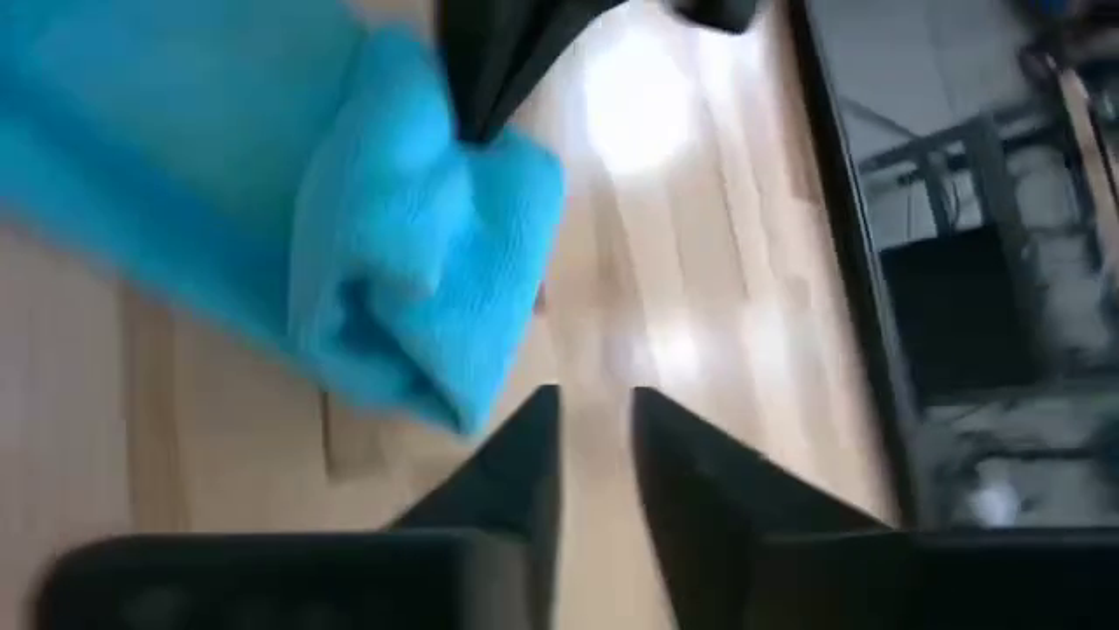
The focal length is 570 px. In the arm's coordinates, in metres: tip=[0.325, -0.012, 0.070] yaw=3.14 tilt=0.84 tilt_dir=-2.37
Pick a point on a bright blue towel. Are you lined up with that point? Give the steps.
Bright blue towel: at (231, 151)
Where the gripper would land if it went straight down: (435, 415)
Error right in the picture ≈ -0.058 m
Error up in the picture ≈ 0.070 m
Picture right, in the arm's axes = (cos(yaw), sin(yaw)) = (cos(3.14), sin(3.14)) = (-1.000, 0.002)
Picture up, in the arm's axes = (-sin(yaw), cos(yaw)) = (-0.002, -1.000)
Move = error right × picture right + error up × picture up = -0.058 × (-1.000, 0.002) + 0.070 × (-0.002, -1.000) = (0.058, -0.070) m
New position = tip + move = (0.325, -0.012) + (0.058, -0.070) = (0.383, -0.082) m
Length of the move = √(0.058² + (-0.070)²) = 0.091 m
Lined up (within 0.02 m)? 0.091 ≥ 0.02, so no
